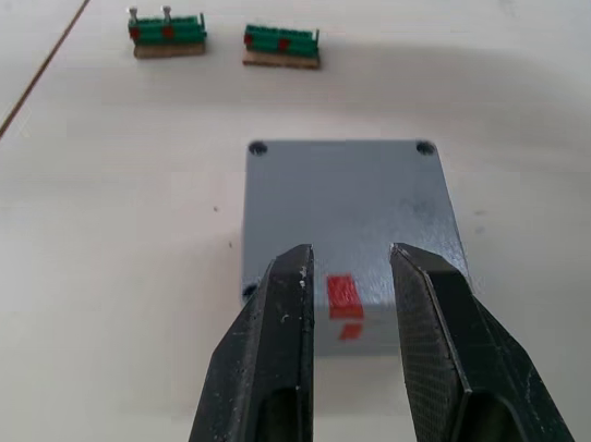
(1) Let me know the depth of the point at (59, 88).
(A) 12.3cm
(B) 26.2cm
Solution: B
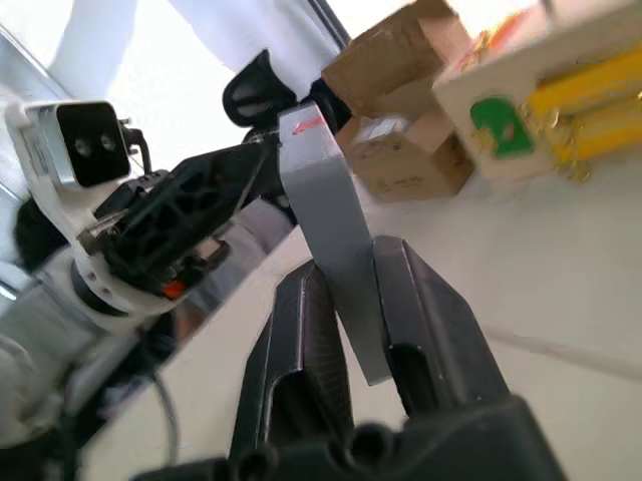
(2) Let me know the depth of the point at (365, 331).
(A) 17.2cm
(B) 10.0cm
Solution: B
